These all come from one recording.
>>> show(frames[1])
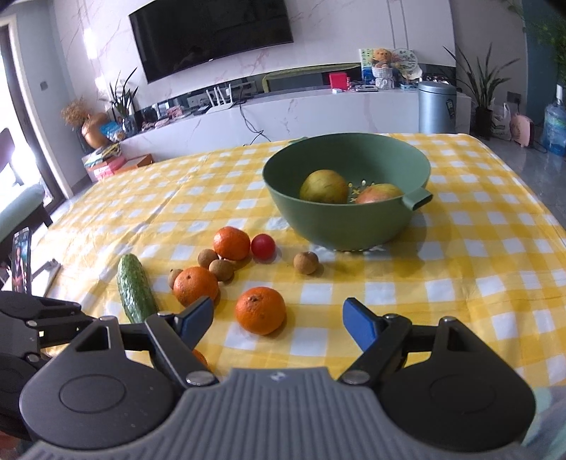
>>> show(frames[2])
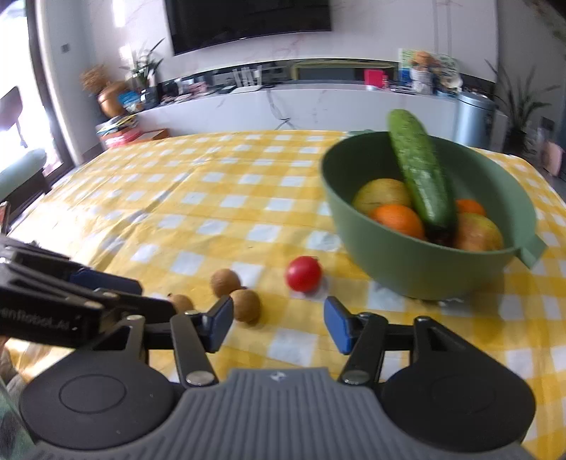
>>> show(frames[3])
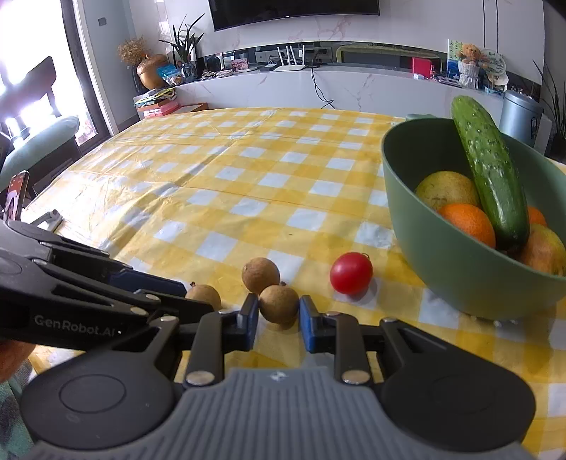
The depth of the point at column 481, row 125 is 14 centimeters.
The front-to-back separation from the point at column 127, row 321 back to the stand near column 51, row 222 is 22 centimeters.
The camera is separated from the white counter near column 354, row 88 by 137 centimeters.
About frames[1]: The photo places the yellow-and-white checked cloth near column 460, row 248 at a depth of 25 centimeters.
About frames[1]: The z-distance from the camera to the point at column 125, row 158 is 201 centimeters.
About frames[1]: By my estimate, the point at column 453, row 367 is 5 centimeters from the camera.
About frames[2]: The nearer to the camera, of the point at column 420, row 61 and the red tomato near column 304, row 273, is the red tomato near column 304, row 273.
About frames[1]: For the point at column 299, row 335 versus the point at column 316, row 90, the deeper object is the point at column 316, row 90.
